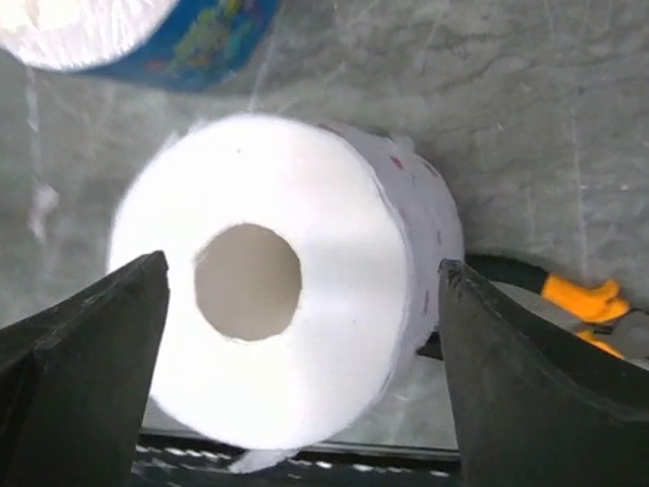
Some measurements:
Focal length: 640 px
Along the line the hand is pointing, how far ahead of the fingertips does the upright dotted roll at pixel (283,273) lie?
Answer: Around 1.4in to go.
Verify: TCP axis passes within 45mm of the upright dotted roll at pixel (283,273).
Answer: No
